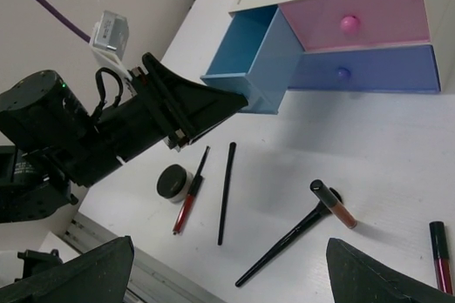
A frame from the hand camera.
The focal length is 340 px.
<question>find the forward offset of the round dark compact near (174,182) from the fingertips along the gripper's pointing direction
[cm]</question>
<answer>31.2 cm.</answer>
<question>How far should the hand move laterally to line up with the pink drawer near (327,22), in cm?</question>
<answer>9.8 cm to the right.</answer>
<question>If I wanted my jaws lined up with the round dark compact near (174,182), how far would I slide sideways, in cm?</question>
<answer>10.7 cm to the left.</answer>
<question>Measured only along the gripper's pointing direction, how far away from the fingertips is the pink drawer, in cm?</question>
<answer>31.0 cm.</answer>
